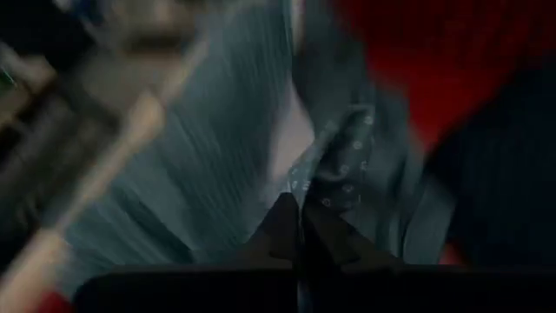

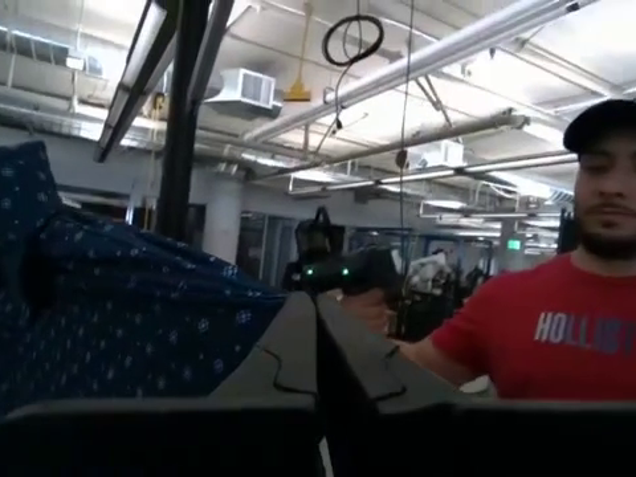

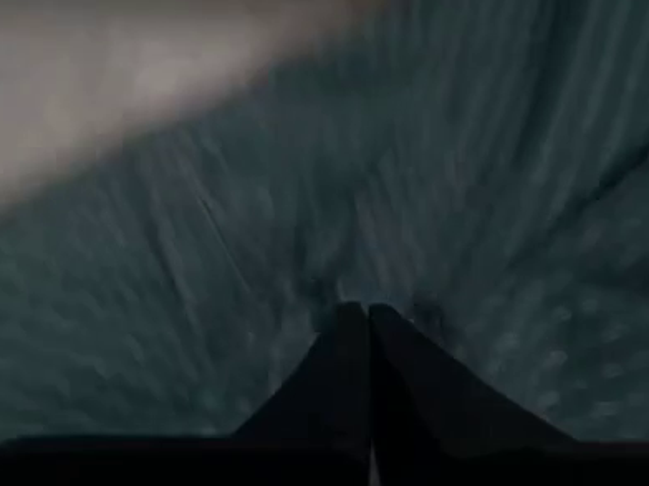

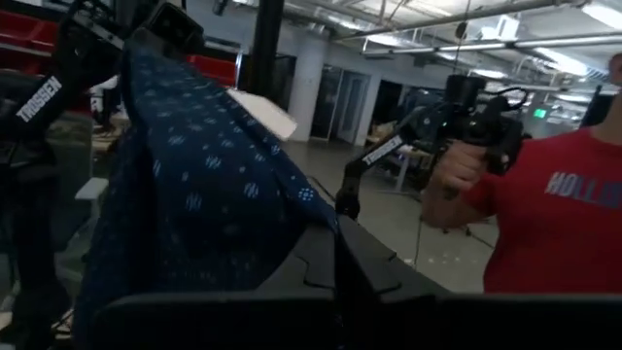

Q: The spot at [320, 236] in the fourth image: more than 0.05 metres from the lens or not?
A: Yes
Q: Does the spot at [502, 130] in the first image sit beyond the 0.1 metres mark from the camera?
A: Yes
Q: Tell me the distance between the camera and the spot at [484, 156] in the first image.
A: That's 0.298 metres.
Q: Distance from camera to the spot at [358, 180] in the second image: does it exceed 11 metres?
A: No
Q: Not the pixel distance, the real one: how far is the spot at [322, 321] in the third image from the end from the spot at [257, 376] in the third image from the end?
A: Roughly 0.028 metres.
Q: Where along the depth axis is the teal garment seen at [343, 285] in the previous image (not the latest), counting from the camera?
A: It's 0.168 metres away.
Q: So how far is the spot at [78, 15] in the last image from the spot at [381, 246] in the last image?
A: Around 0.429 metres.
